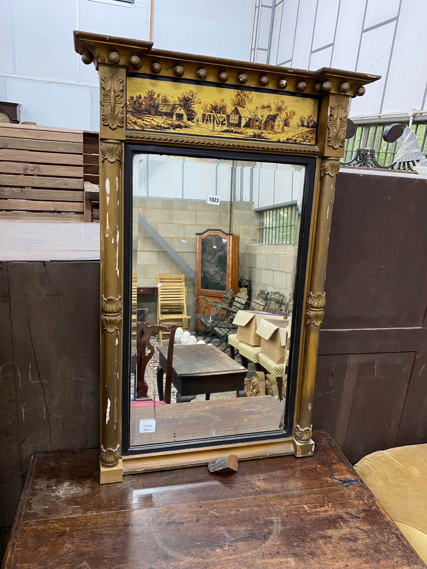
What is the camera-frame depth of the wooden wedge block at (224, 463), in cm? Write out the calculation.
Edges: (207, 465), (237, 462)
True span parallel to the image plane ~ 9.7 cm
Apparent span = sqrt((237 - 207)**2 + (465 - 462)**2) = 30 px
Focal length ~ 360 px
Depth = focal length * true span / apparent span = 360 * 9.7 / 30 = 116.4 cm
